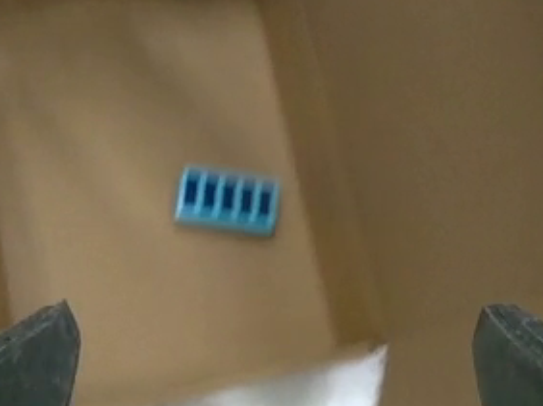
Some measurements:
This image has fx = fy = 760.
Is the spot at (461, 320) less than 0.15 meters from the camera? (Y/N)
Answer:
N
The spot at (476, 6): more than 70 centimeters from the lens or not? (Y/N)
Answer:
N
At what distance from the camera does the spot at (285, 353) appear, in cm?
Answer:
roughly 43.9 centimeters
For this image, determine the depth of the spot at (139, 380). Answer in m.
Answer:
roughly 0.420 meters
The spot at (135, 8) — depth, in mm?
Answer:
roughly 488 millimeters
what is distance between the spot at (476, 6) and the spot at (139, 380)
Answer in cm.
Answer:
roughly 26.6 centimeters
